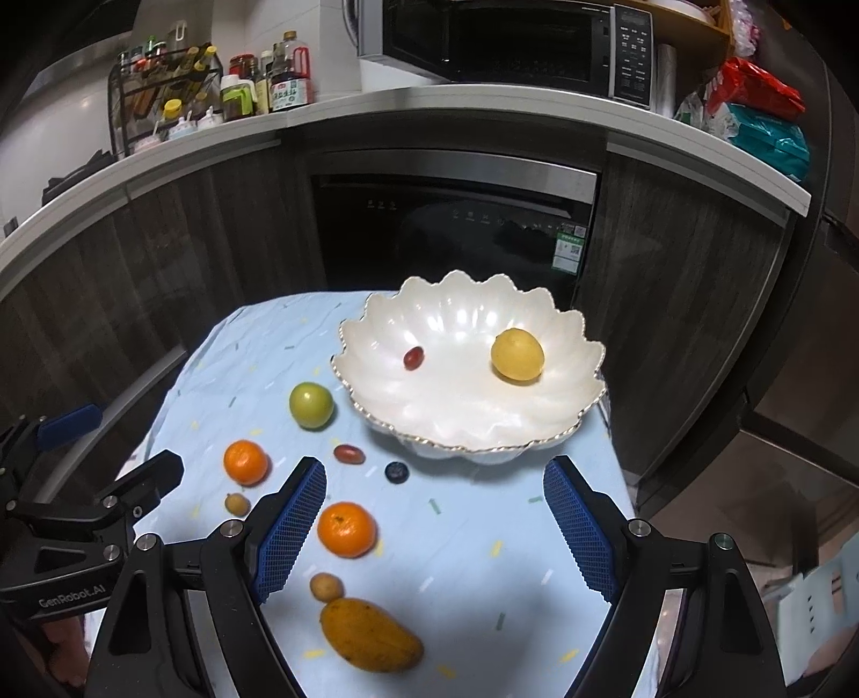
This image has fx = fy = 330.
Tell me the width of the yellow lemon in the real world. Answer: Approximately 65 millimetres.
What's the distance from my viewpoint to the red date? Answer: Approximately 386 millimetres.
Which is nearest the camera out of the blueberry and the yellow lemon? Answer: The blueberry.
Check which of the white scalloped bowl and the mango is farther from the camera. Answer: The white scalloped bowl.
